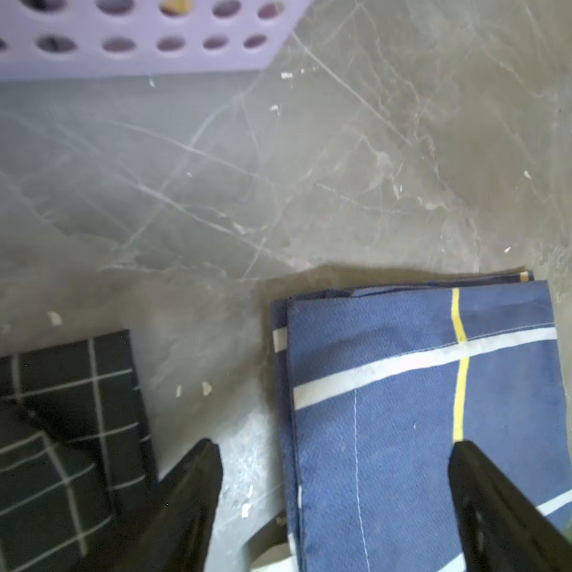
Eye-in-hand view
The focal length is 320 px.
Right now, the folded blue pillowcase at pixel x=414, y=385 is 7.9 centimeters from the gripper tips.
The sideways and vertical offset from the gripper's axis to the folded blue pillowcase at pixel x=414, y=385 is 4.3 centimeters to the right and 3.1 centimeters down.
